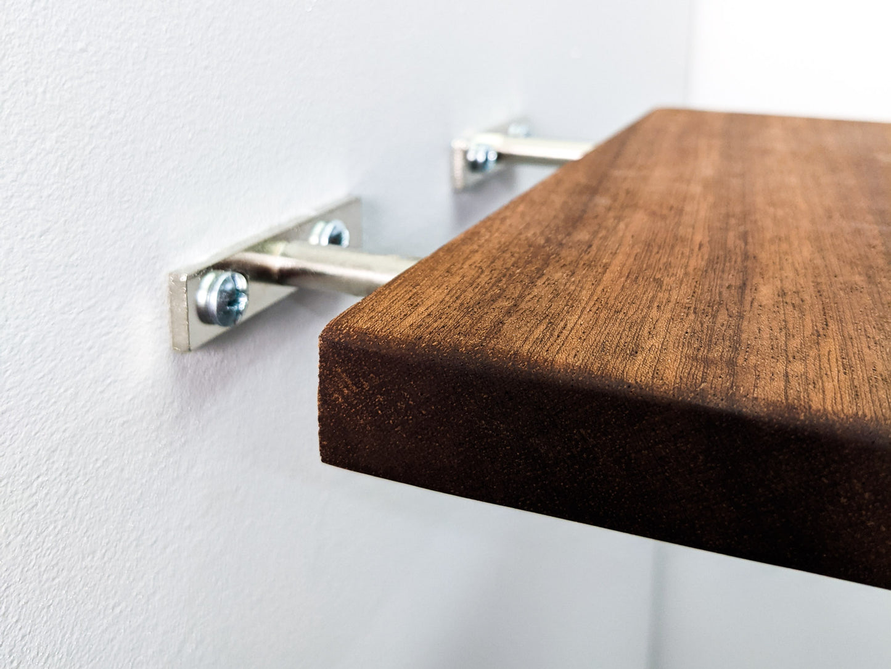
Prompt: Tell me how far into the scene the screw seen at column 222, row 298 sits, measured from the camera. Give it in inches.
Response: Seen from the camera, the screw seen at column 222, row 298 lies at a depth of 13.3 in.

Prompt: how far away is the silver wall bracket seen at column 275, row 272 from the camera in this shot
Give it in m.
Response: The silver wall bracket seen at column 275, row 272 lies at roughly 0.355 m from the camera.

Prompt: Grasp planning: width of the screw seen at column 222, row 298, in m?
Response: The span of the screw seen at column 222, row 298 from edge to edge is 0.015 m.

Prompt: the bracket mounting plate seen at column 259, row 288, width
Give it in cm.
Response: The bracket mounting plate seen at column 259, row 288 is roughly 2.0 cm across.

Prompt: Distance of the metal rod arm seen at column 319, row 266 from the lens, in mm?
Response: In camera coordinates, the metal rod arm seen at column 319, row 266 has a depth of 348 mm.

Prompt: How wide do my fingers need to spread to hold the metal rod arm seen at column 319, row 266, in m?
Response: The metal rod arm seen at column 319, row 266 measures 0.012 m across.

